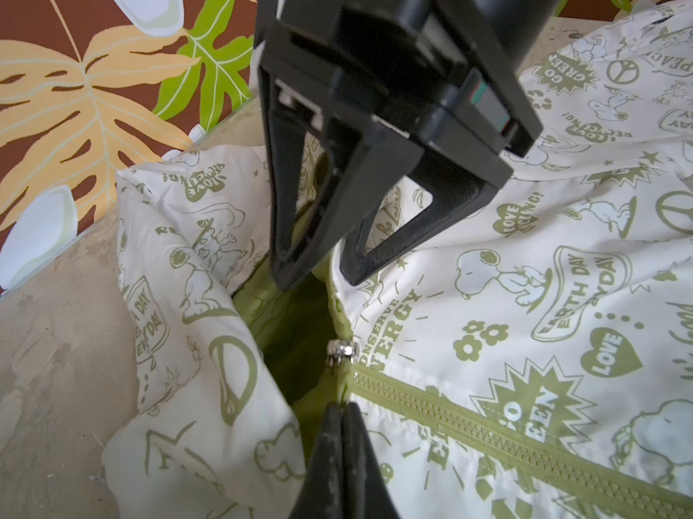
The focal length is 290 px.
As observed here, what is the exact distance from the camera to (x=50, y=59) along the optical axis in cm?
25.7

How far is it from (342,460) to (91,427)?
8.67 inches

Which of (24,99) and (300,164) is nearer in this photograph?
(300,164)

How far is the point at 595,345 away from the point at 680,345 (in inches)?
1.54

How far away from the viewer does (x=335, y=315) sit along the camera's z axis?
13.0 centimetres

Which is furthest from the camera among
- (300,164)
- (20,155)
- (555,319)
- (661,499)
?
(20,155)

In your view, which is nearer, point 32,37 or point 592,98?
point 32,37

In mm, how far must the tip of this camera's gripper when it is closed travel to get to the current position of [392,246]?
75

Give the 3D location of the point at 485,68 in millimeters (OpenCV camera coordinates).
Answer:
(33, -42, 69)

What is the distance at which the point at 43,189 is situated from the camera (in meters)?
0.29

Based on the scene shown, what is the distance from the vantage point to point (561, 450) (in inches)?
6.23

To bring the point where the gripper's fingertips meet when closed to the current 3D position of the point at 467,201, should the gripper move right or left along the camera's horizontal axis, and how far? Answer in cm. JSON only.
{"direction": "right", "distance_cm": 5.0}

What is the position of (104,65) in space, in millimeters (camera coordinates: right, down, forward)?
(-246, -185, 288)

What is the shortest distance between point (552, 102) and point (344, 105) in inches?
13.54

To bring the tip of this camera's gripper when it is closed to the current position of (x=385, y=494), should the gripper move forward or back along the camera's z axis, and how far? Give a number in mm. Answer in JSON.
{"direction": "back", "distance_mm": 34}

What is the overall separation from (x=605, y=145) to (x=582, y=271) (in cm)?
14.4

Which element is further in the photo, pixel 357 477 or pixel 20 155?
pixel 20 155

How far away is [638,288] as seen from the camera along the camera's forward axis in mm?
183

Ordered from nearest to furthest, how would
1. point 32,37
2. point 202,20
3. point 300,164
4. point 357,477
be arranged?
point 357,477
point 300,164
point 32,37
point 202,20

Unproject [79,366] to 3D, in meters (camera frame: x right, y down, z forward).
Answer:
(-0.204, 0.077, 0.219)

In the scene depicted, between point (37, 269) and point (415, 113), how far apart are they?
42.1 cm

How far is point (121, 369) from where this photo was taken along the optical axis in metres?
0.21

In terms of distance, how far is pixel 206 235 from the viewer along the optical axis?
229 mm

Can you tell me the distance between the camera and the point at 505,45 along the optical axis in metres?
0.08

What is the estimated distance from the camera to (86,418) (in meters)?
0.20

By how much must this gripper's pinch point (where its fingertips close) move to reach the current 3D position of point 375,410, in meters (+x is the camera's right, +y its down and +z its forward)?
(0.019, 0.038, 0.085)

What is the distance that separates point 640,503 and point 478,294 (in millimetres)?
110
